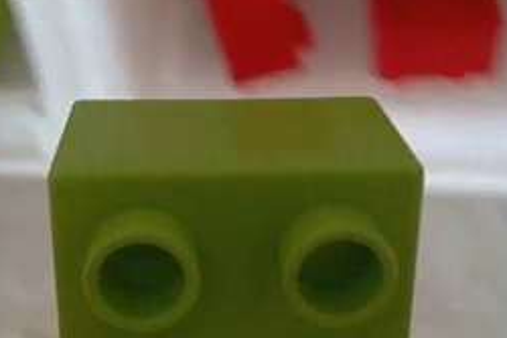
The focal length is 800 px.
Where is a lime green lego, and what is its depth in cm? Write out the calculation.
Pixel: (234, 237)
Edge pixels: (61, 334), (406, 334)
Apparent size = 406 - 61 = 345 px
Physical size: about 3.2 cm
Depth = focal length * physical size / apparent size = 800 * 3.2 / 345 = 7.4 cm
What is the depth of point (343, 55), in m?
0.232
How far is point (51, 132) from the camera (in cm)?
20.4
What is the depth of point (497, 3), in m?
0.199
